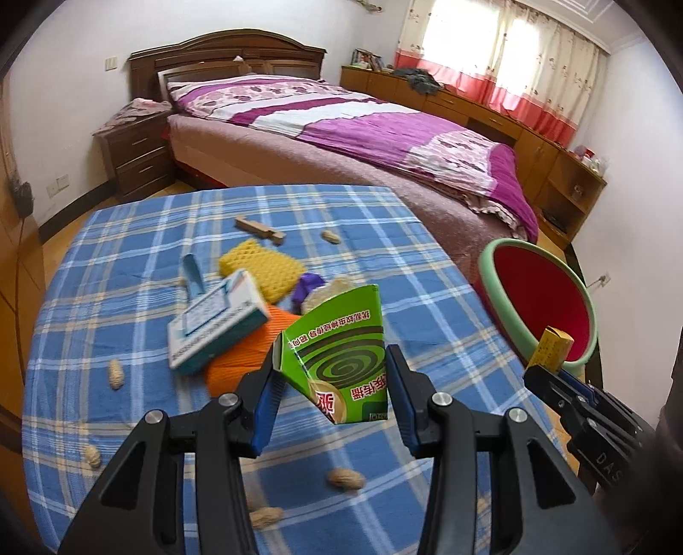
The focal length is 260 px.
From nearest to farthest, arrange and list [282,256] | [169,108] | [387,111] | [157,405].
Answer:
[157,405] → [282,256] → [169,108] → [387,111]

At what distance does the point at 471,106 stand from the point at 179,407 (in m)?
3.22

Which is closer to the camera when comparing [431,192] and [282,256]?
[282,256]

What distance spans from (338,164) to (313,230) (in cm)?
56.2

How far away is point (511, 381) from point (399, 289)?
169 mm

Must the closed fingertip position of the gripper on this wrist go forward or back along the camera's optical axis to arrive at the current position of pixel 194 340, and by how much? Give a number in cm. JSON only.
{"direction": "forward", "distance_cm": 3.9}

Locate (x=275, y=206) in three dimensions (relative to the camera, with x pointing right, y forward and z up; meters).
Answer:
(-0.092, 0.368, 0.112)

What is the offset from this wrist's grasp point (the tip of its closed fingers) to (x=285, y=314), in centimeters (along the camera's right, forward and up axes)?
(-4.2, 7.2, 0.9)

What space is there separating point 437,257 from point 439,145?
0.93m

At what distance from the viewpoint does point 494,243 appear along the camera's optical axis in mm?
350

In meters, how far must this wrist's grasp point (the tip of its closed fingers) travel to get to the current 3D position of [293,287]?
0.14

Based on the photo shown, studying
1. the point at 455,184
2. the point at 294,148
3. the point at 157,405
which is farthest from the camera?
the point at 294,148

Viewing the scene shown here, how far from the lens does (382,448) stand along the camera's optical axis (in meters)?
0.17

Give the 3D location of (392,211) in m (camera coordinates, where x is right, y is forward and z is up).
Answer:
(0.088, 0.415, 0.117)

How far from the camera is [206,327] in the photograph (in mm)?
173

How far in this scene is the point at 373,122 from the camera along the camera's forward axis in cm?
117.1

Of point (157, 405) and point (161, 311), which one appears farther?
point (161, 311)

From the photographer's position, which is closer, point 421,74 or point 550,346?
point 550,346

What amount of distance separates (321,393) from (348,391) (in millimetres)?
12

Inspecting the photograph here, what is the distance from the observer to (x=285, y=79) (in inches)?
67.49

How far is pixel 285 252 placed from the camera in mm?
304

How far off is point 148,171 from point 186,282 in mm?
1540

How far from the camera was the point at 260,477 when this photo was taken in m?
0.14

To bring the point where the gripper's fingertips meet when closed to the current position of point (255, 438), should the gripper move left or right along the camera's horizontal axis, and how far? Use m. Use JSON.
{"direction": "left", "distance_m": 0.025}

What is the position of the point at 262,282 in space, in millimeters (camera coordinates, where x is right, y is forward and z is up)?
(-73, 245, -1)

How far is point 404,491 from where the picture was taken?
14.7 centimetres

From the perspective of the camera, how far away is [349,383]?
11.2 cm
